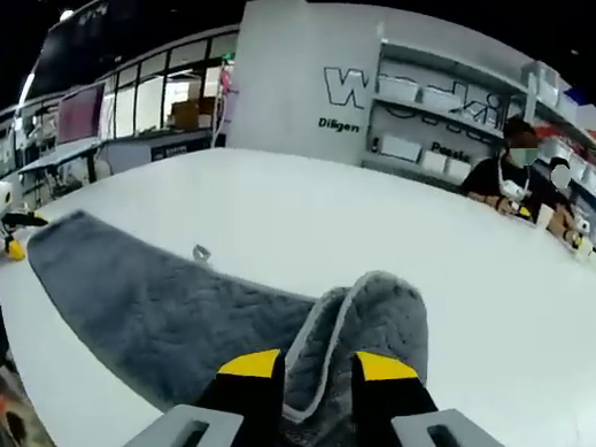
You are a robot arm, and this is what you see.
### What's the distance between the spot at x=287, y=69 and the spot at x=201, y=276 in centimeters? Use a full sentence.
Going straight from the spot at x=287, y=69 to the spot at x=201, y=276 covers 274.9 centimetres.

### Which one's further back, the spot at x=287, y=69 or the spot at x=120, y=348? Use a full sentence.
Comparing the spot at x=287, y=69 with the spot at x=120, y=348, the object at greater depth is the spot at x=287, y=69.

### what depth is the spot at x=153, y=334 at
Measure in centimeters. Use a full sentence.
In this image, the depth of the spot at x=153, y=334 is roughly 18.1 centimetres.

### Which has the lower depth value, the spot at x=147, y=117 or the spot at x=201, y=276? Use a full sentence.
Looking at the spot at x=147, y=117 and the spot at x=201, y=276, the camera sits closer to the spot at x=201, y=276.

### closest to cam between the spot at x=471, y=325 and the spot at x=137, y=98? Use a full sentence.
Looking at the spot at x=471, y=325 and the spot at x=137, y=98, what sits nearer the lens is the spot at x=471, y=325.

